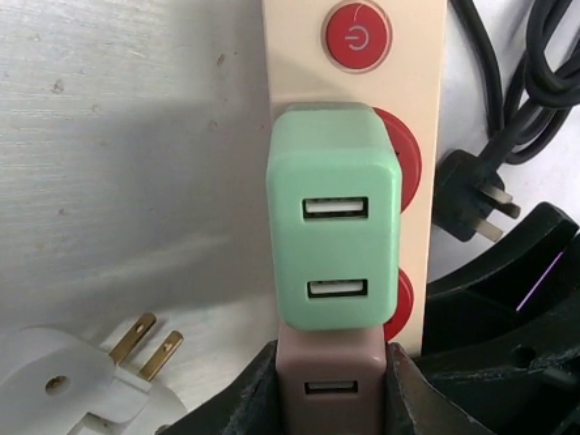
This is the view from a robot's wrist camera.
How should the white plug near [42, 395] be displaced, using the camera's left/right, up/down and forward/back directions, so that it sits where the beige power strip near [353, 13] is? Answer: 8.2 centimeters right, 9.3 centimeters up, 1.5 centimeters back
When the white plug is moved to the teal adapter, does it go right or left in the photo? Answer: right
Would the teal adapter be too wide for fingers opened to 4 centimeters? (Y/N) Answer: N
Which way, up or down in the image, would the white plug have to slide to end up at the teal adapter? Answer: up
